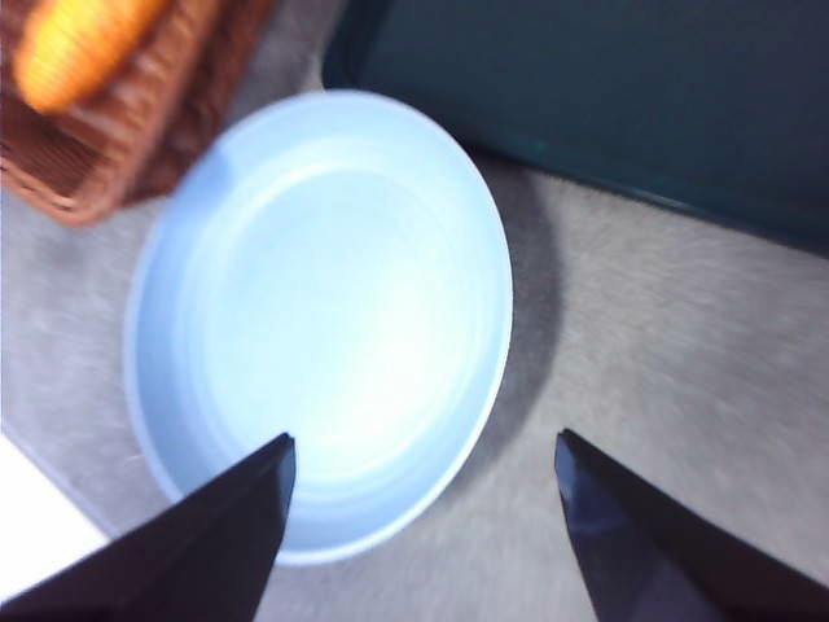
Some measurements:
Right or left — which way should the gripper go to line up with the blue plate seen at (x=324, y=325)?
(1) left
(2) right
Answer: 1
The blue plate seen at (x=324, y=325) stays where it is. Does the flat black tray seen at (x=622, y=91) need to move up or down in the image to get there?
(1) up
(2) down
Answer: 2
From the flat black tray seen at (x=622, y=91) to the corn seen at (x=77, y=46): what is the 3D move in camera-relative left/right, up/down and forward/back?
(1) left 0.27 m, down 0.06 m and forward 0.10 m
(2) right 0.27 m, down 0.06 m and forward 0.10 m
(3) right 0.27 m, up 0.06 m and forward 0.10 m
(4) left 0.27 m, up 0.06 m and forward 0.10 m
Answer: 4
